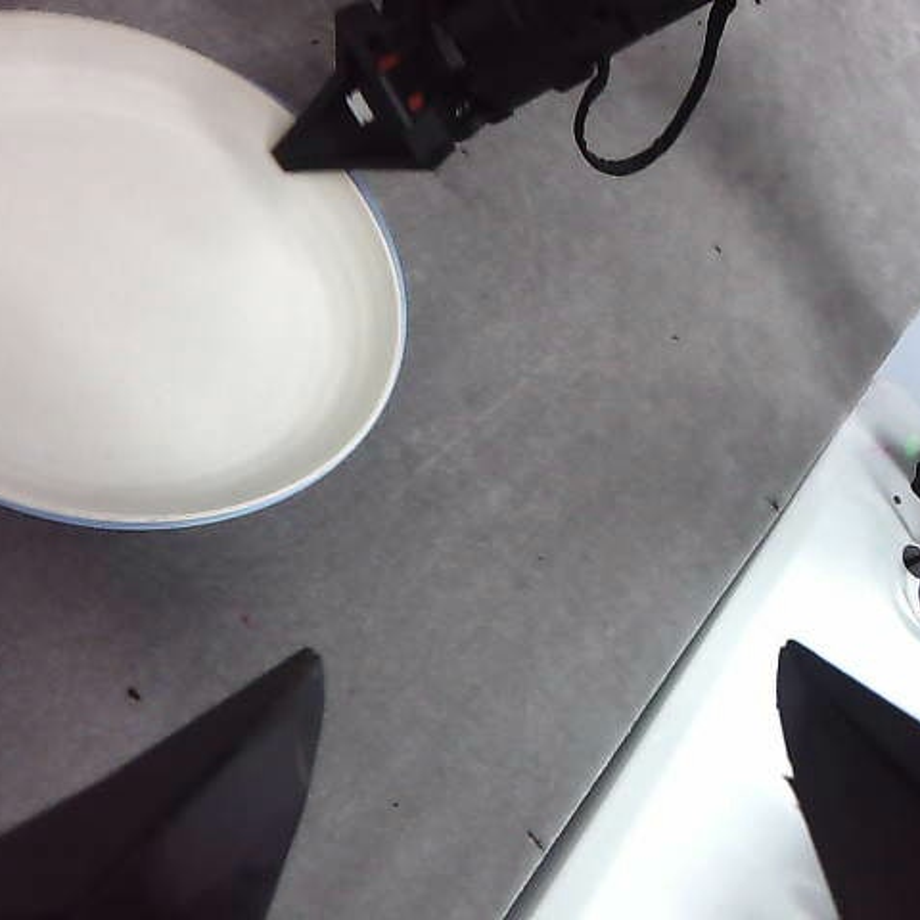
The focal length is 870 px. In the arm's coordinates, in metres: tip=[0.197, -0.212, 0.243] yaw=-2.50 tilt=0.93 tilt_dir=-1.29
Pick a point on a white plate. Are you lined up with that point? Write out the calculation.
White plate: pixel (169, 321)
Where the gripper would land if it went straight down: (281, 821)
Error right in the picture ≈ -0.070 m
Error up in the picture ≈ 0.159 m
Picture right, in the arm's axes = (cos(yaw), sin(yaw)) = (cos(-2.50), sin(-2.50)) = (-0.801, -0.598)
Picture up, in the arm's axes = (-sin(yaw), cos(yaw)) = (0.598, -0.801)
Move = error right × picture right + error up × picture up = -0.070 × (-0.801, -0.598) + 0.159 × (0.598, -0.801) = (0.151, -0.085) m
Target = tip + move = (0.197, -0.212) + (0.151, -0.085) = (0.348, -0.297) m
Length of the move = √(0.151² + (-0.085)²) = 0.173 m
Lined up (within 0.02 m)? 0.173 ≥ 0.02, so no
